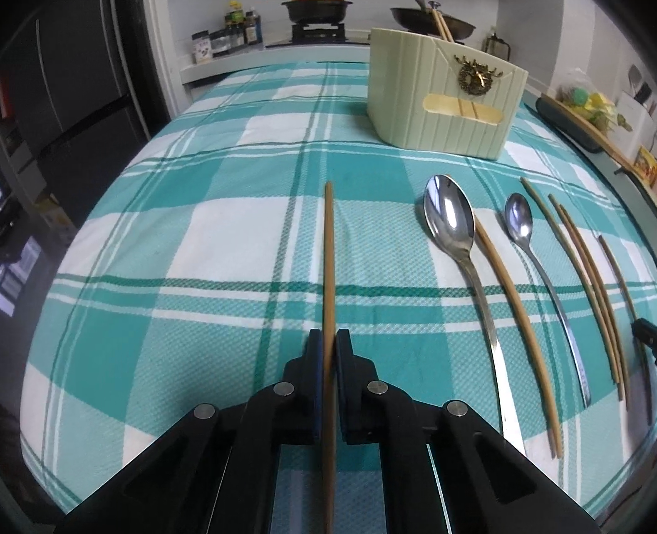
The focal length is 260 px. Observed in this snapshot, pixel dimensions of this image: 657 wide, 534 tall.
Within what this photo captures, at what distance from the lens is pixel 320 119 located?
280mm

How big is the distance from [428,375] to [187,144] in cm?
34.0

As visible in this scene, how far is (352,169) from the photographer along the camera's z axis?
0.694 ft

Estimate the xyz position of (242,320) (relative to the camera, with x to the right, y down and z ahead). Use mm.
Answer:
(-46, 29, 131)

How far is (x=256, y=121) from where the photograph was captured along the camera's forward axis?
0.933ft

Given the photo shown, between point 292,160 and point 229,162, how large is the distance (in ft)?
0.210

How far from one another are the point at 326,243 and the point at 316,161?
0.325ft

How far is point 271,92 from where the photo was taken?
369 millimetres

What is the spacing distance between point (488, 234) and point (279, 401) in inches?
7.14

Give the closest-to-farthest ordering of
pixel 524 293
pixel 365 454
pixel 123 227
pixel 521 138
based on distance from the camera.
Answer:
pixel 365 454 < pixel 524 293 < pixel 123 227 < pixel 521 138

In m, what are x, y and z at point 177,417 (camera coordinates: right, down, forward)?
(-0.077, 0.076, 0.097)

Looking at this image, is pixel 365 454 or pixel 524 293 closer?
pixel 365 454

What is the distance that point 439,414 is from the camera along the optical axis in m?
0.064

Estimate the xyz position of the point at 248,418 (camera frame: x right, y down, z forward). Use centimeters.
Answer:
(-2.1, 4.0, 5.8)

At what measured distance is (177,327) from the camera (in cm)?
12.8

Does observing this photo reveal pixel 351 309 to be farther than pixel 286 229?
No

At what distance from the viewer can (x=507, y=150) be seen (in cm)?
26.5

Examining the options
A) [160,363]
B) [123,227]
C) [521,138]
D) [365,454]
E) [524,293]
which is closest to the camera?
[365,454]

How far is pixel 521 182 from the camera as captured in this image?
0.217m

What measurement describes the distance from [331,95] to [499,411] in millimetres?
436

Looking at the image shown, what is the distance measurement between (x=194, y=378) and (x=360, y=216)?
0.479 feet

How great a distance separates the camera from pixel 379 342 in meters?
0.124

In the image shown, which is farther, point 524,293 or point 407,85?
point 407,85
